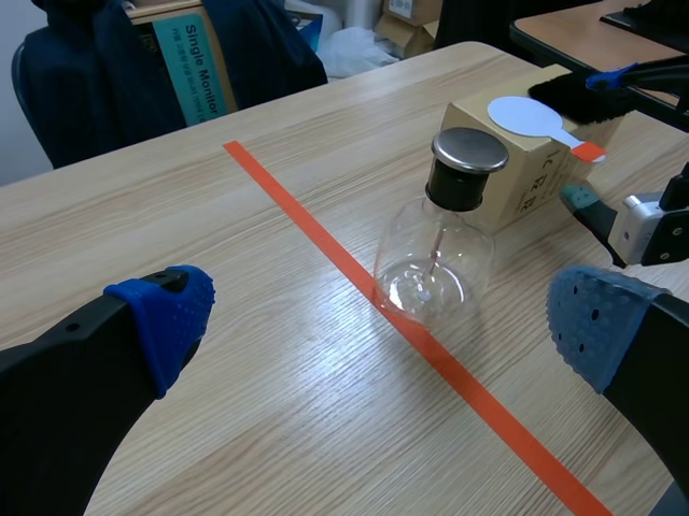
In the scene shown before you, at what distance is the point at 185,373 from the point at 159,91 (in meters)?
0.39

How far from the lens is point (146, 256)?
1.300 ft

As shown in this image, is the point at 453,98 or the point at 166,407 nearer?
the point at 166,407

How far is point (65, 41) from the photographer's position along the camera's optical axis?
1.683 feet

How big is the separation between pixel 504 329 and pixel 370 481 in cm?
17.0

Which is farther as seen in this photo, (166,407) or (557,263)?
(557,263)

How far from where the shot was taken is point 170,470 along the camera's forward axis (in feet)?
0.92

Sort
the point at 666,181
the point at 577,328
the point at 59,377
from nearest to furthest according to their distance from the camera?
the point at 59,377 < the point at 577,328 < the point at 666,181

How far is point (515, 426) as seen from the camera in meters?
0.31

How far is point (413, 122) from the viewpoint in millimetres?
569

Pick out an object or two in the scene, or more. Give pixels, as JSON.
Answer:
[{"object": "glass electroscope", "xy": [436, 258]}]

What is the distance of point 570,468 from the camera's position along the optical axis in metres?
0.29

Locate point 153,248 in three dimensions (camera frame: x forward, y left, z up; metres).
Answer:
(0.403, 0.186, 0.018)

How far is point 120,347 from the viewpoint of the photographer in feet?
0.27

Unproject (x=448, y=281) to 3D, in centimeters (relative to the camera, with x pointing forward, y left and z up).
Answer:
(32.8, -7.7, -1.1)

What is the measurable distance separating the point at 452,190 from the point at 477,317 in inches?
5.47

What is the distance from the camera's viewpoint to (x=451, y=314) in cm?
35.7

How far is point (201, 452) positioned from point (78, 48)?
505 millimetres
